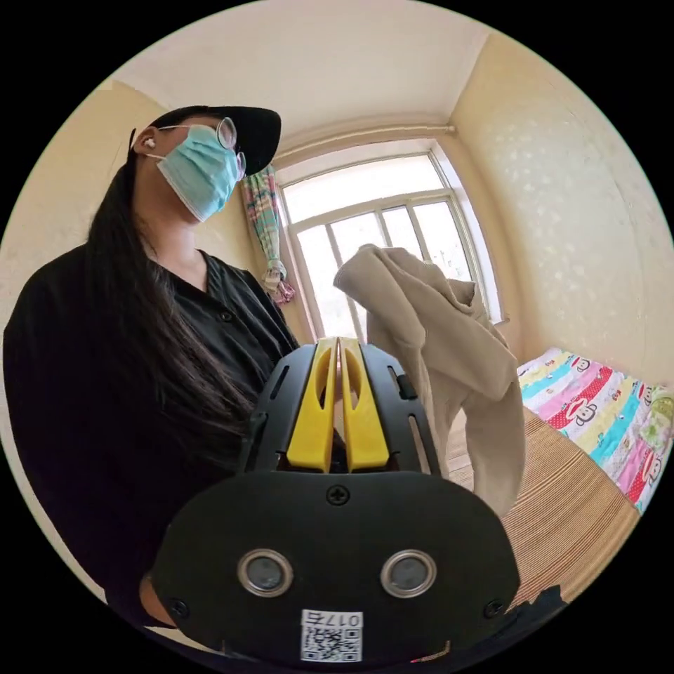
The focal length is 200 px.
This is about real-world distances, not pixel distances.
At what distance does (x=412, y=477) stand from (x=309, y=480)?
0.030 m

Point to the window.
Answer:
[372, 239]

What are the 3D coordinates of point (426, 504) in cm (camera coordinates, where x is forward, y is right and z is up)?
(4.0, 2.5, -4.5)

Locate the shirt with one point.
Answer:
(449, 372)

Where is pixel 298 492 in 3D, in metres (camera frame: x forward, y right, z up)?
(0.044, -0.010, -0.041)

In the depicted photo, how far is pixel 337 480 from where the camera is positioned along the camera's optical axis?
48mm

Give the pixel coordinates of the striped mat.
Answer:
(561, 505)

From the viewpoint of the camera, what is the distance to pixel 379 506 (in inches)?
1.62

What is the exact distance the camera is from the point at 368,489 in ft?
0.149

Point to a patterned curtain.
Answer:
(263, 225)

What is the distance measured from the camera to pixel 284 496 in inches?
1.70

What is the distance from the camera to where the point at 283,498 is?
43mm

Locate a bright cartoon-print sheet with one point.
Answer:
[597, 414]

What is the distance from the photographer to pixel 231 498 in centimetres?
4.1

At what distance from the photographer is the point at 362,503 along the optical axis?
0.042 m

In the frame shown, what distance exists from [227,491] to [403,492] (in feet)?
0.165

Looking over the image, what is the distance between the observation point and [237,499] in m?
0.041
